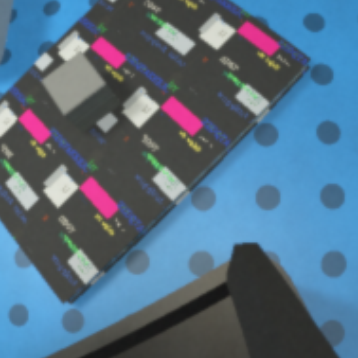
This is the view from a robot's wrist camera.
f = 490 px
> Work out whether pixel (74,27) or the block at (80,91) is the more distant one.
pixel (74,27)
> does the camera sit more than 10 centimeters from the book at (142,148)
Return a boolean.
true
> How far would I have to move to get from the block at (80,91) to the book at (142,148) in a straight line, in centimeters?
4.7 centimeters
> Pixel (264,220) — depth, in centimeters?
26.1 centimeters
> Find the distance between pixel (218,122) and the camera. (in centimeters)
26.8 centimeters
> Along the viewing direction, how far away is pixel (341,61), in centimeters?
27.5 centimeters
> How far is pixel (302,163) to pixel (237,101), in centimeters?
4.9 centimeters
